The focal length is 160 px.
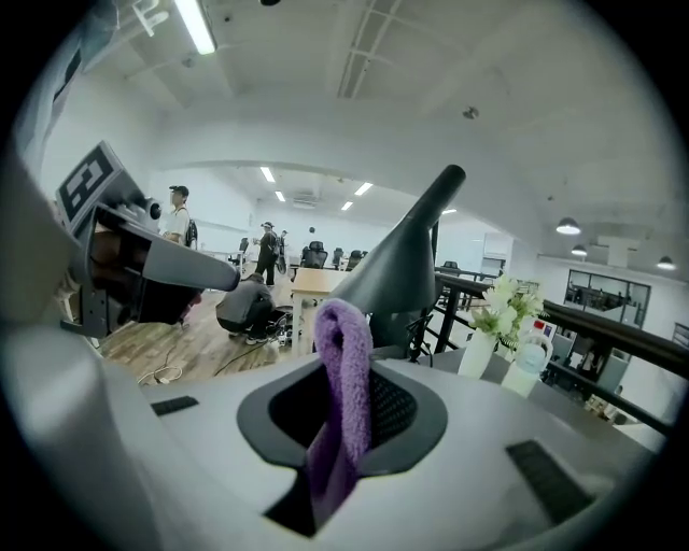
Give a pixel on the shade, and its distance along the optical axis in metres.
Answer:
[397, 270], 0.196 metres

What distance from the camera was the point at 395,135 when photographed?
189.5cm

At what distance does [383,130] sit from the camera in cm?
185.9

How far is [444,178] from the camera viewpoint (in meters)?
0.221

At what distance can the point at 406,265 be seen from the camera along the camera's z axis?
0.641ft

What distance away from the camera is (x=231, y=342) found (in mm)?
1418

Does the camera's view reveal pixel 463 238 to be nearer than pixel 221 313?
No

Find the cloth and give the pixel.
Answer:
(346,399)

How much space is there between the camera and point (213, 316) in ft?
5.930

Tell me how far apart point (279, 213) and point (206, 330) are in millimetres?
4418

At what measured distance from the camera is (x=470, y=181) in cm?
223.3

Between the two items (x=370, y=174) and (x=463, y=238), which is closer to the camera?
(x=370, y=174)

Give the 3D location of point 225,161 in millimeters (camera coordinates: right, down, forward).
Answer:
(-1586, -1453, 1600)

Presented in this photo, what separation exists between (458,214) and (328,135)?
5.014 meters

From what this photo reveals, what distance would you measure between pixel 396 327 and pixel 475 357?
23.59 inches

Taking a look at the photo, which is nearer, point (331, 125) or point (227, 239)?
point (331, 125)

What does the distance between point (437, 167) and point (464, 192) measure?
72.1cm

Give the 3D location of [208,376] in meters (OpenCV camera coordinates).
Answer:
(-1.087, 0.827, 0.917)

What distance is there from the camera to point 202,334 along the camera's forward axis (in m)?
1.396
